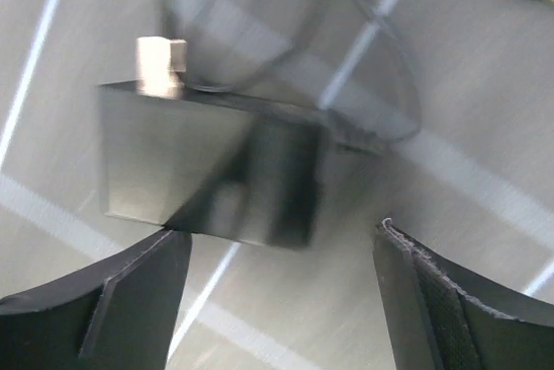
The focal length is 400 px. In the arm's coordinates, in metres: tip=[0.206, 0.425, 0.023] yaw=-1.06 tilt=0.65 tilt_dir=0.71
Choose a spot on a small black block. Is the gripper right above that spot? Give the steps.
Small black block: pixel (210, 169)
Spot straight below the gripper: (284, 229)
Error right in the image ≈ -0.016 m
Error up in the image ≈ 0.030 m
Image right, in the arm's axes = (cos(yaw), sin(yaw)) = (cos(-1.06), sin(-1.06)) = (0.489, -0.872)
Image up, in the arm's axes = (-sin(yaw), cos(yaw)) = (0.872, 0.489)
Move = error right × image right + error up × image up = -0.016 × (0.489, -0.872) + 0.030 × (0.872, 0.489) = (0.018, 0.029) m
Target = tip + move = (0.206, 0.425) + (0.018, 0.029) = (0.224, 0.454) m
Distance to move = √(0.018² + 0.029²) = 0.034 m
Lined up (within 0.02 m)? 0.034 ≥ 0.02, so no
